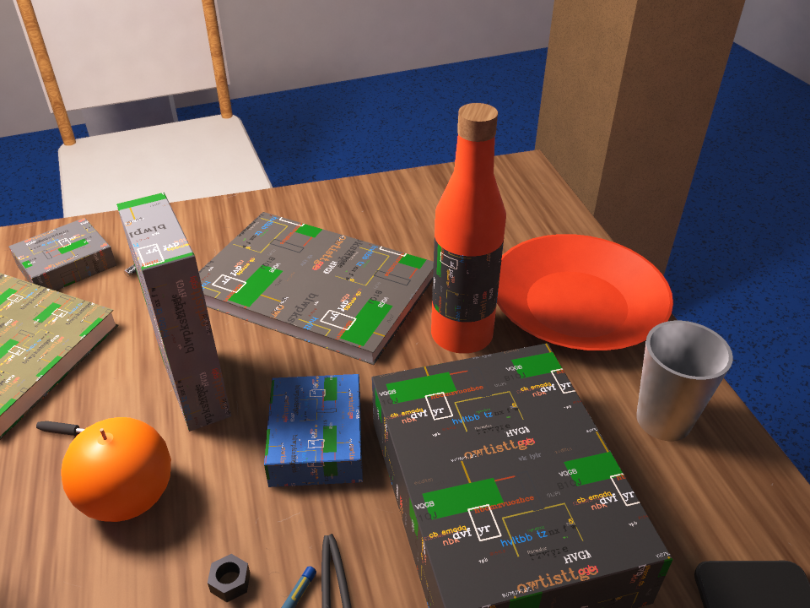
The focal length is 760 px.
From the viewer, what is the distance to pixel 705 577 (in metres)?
0.532

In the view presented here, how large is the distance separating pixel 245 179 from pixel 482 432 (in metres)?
1.271

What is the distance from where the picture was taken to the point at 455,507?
51.3 centimetres

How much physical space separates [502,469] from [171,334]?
0.264 meters

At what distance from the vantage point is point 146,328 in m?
0.732

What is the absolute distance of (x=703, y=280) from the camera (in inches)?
85.07

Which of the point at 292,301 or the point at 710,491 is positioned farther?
the point at 292,301

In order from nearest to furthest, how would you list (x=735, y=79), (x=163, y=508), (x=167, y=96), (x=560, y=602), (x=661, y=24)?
1. (x=560, y=602)
2. (x=163, y=508)
3. (x=661, y=24)
4. (x=167, y=96)
5. (x=735, y=79)

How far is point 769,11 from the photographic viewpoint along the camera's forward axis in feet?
10.546

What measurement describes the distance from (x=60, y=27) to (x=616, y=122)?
1.213 m

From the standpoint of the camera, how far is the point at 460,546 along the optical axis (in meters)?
0.491

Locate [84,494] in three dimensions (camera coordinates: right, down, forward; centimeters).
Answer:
(-22.5, 13.4, 53.1)

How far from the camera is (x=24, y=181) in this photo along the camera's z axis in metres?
2.543

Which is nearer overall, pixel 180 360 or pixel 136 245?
pixel 136 245

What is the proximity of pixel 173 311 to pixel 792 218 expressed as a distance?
7.637 ft

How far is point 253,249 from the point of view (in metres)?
0.800

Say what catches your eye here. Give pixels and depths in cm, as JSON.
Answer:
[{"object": "box", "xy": [63, 255], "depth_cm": 77.6}]

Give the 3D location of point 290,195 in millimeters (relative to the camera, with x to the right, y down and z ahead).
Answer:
(-137, -130, 908)
